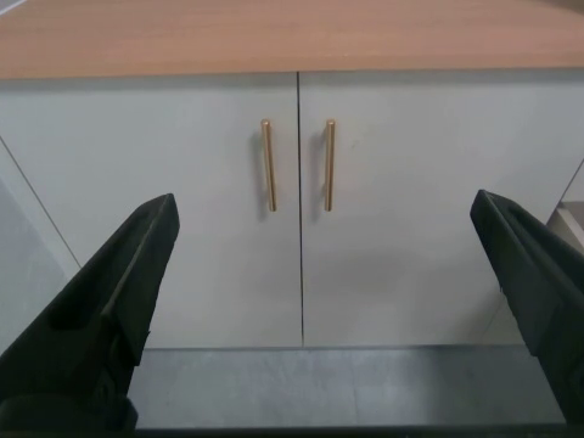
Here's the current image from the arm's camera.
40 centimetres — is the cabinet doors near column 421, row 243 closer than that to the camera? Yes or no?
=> No.
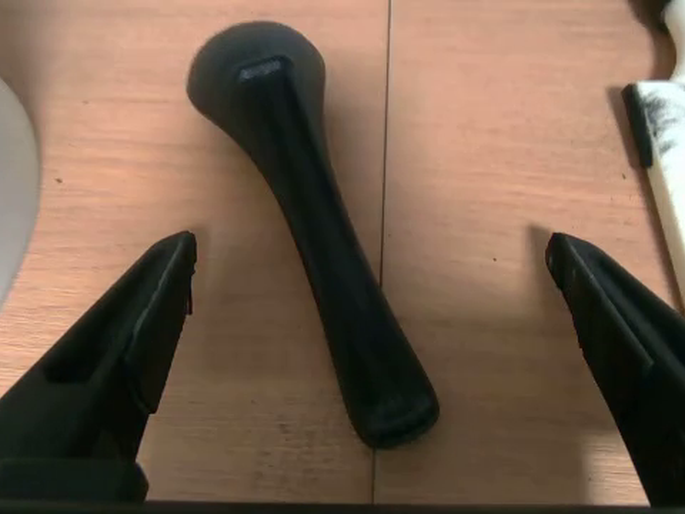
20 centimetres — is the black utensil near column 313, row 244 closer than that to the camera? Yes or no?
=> Yes.
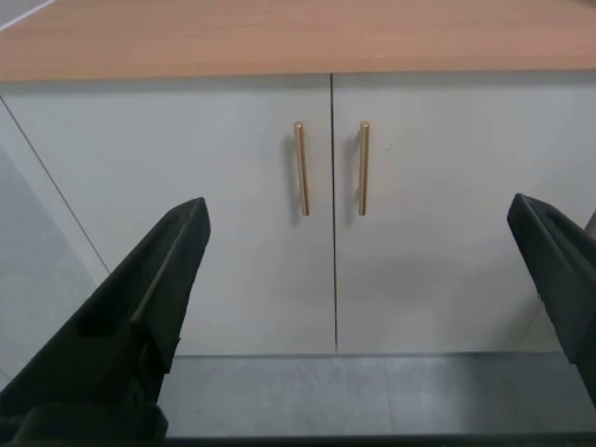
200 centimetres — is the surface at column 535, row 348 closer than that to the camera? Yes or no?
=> Yes.
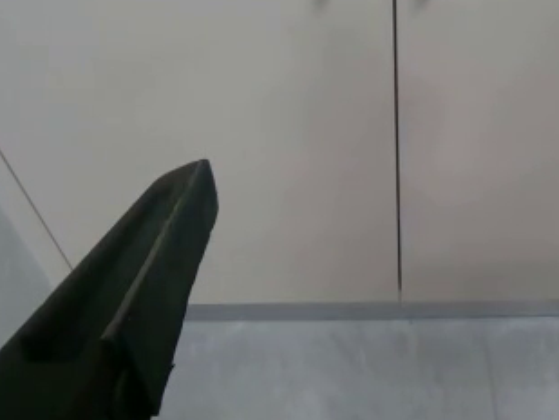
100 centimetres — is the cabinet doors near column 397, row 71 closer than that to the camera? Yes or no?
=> Yes.
